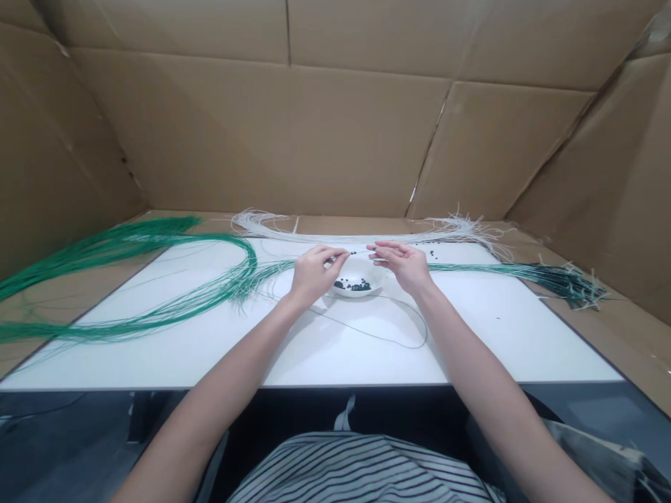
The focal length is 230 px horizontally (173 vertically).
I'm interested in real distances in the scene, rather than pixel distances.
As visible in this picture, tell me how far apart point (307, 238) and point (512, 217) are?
2.247 ft

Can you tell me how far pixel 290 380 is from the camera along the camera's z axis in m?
0.281

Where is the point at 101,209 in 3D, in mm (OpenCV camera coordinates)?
(-556, -132, 559)

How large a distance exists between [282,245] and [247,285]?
6.78 inches

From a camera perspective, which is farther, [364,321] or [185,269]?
[185,269]

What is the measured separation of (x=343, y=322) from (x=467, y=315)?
218mm

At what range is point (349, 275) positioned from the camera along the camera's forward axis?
455 mm

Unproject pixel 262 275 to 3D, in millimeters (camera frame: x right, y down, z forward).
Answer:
(-139, 61, 442)

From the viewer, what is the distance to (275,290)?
1.379 ft

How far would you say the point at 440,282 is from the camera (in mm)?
460

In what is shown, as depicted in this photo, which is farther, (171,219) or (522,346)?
(171,219)

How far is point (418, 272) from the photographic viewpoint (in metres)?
0.323

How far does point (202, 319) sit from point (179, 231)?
35.6 centimetres

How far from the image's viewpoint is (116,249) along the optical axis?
487 millimetres

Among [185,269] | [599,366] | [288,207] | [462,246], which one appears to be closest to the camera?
[599,366]

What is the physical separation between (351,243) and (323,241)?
0.234ft

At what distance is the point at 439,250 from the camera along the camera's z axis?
57.2cm

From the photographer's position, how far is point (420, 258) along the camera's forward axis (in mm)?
339

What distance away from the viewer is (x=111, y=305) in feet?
1.198

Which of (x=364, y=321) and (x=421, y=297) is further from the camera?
(x=364, y=321)

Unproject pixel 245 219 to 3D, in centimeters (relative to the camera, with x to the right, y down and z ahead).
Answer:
(-25.2, -11.8, 64.5)

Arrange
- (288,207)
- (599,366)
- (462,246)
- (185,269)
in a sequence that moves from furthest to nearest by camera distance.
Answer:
(288,207)
(462,246)
(185,269)
(599,366)

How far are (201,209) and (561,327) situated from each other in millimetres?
889
